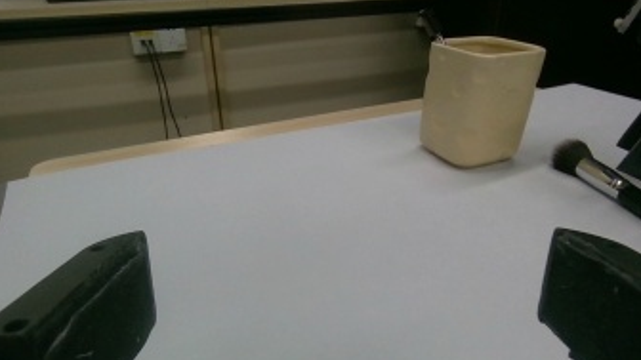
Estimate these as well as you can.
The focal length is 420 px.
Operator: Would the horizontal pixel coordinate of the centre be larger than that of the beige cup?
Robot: no
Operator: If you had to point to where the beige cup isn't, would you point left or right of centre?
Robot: left
